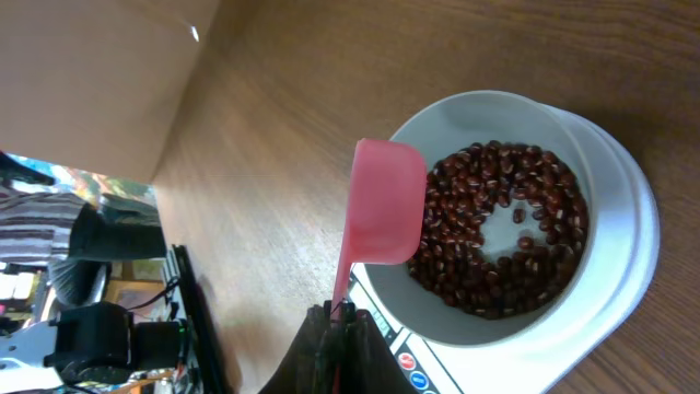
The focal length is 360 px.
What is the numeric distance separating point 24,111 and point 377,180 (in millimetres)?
931

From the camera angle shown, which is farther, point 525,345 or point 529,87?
point 529,87

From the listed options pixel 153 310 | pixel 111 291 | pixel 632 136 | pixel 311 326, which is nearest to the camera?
pixel 311 326

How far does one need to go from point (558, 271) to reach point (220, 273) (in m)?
0.466

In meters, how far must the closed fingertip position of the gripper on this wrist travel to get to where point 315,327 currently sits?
0.019

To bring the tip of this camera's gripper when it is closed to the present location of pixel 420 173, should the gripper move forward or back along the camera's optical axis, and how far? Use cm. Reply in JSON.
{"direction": "forward", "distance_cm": 1.9}

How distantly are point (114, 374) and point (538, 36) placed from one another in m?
0.545

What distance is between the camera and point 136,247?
1.665m

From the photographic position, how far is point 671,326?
167mm

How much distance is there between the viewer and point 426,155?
22.1 centimetres

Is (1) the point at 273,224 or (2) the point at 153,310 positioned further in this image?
(2) the point at 153,310

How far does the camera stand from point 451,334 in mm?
164

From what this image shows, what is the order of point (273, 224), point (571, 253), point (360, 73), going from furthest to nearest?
point (273, 224)
point (360, 73)
point (571, 253)

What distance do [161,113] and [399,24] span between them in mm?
725

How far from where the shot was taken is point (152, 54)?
2.584ft

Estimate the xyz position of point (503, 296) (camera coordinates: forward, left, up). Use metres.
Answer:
(0.181, -0.080, -0.051)

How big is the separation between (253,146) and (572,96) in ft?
1.371

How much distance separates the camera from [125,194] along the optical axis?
1.908 m

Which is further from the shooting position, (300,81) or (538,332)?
(300,81)

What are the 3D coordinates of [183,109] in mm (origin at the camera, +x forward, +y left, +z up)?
(845, 392, 207)

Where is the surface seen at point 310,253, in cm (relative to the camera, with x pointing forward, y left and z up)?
(38.0, 3.9, -6.1)

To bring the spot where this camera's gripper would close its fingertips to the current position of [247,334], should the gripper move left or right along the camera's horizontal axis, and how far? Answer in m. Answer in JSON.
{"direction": "left", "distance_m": 0.123}

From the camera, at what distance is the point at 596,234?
0.160 metres

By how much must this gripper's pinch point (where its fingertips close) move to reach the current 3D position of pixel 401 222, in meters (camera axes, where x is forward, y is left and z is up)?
(0.016, -0.017, 0.027)

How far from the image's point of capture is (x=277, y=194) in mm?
451

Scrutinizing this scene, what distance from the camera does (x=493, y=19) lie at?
272 mm

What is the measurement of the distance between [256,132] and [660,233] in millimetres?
477
